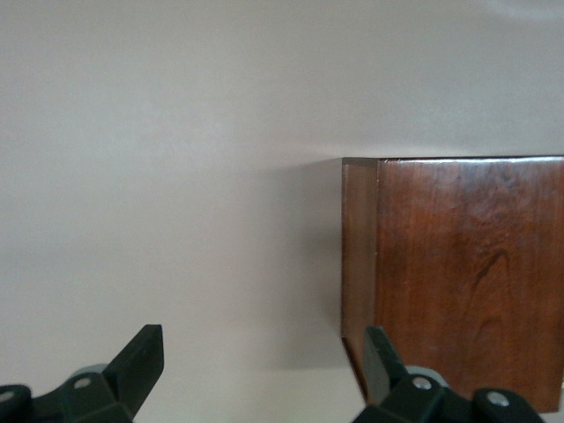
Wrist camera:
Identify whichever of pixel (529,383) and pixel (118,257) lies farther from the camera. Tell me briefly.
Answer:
Looks like pixel (118,257).
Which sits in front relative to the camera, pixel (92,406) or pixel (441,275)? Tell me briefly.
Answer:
pixel (92,406)
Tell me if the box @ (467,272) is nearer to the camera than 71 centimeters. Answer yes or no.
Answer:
yes
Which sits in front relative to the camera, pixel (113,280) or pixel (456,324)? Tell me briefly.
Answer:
Should be pixel (456,324).
